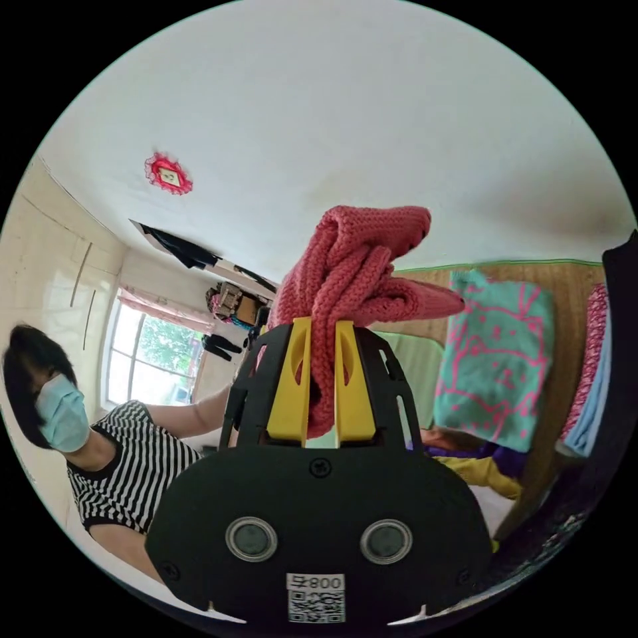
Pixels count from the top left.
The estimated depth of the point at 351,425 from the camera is 6.4 cm.
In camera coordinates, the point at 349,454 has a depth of 4.9 cm.
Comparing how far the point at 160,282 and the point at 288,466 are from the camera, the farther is the point at 160,282.
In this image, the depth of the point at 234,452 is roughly 4.7 cm.
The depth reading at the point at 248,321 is 290.5 cm.
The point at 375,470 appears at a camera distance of 4.4 cm.
